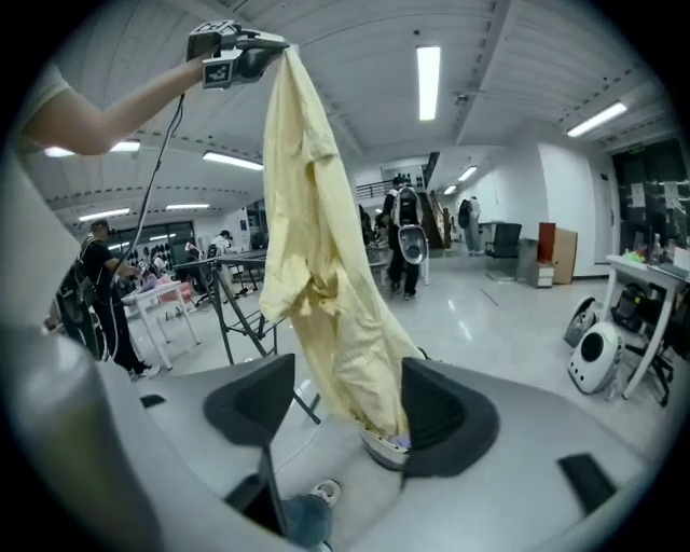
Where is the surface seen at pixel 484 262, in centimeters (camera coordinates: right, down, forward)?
(292.5, -34.6, 285.9)

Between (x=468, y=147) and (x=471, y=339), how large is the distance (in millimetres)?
3830

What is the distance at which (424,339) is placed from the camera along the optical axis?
1292mm

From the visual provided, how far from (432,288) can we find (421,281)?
0.387 m

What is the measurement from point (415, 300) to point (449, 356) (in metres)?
1.095

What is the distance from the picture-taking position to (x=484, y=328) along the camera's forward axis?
1220 mm

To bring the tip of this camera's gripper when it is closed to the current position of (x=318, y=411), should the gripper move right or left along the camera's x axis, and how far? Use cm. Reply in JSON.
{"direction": "left", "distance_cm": 16.2}

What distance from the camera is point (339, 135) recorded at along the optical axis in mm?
2450

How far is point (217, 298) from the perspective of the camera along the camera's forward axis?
2.089 ft

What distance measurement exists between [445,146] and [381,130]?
4.647 feet

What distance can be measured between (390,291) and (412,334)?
1.181 m

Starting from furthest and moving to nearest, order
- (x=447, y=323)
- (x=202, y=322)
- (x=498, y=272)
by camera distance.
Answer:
(x=498, y=272) → (x=202, y=322) → (x=447, y=323)

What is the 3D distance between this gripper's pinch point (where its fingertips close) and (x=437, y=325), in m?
1.666

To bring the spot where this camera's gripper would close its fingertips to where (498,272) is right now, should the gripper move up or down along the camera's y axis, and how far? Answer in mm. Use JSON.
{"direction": "up", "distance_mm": 184}

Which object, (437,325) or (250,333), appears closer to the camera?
(250,333)

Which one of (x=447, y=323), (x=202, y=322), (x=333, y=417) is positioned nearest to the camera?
(x=333, y=417)

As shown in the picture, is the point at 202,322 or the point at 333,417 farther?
the point at 202,322

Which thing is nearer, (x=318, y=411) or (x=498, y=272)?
(x=318, y=411)

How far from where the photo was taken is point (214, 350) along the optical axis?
4.661 feet

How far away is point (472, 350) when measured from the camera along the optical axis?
3.322 ft

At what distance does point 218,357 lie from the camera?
1321mm

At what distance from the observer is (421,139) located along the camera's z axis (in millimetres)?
2626

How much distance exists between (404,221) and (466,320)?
1.326m

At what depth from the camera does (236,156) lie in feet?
6.464

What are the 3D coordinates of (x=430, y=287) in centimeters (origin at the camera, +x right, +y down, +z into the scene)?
(133.9, 14.2, 245.6)

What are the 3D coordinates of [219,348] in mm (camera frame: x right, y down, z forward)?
(-1462, 798, 1467)

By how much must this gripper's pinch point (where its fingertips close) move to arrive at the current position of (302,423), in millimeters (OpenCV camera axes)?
(-246, 749, 595)
